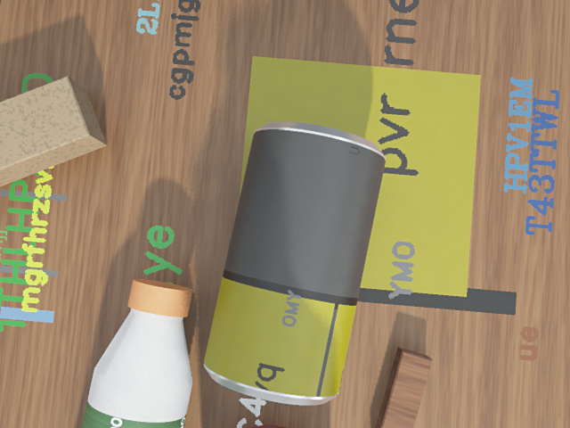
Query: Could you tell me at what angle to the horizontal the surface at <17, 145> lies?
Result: Approx. 0 degrees
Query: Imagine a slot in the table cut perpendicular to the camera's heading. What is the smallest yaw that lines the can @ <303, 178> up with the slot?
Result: Approx. 78 degrees
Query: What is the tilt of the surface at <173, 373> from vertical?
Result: Approx. 38 degrees
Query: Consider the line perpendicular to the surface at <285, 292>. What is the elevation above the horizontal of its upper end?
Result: Approx. 87 degrees
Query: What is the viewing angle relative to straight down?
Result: Approx. 4 degrees
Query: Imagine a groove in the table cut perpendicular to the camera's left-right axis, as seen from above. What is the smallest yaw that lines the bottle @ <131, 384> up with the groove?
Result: Approx. 12 degrees
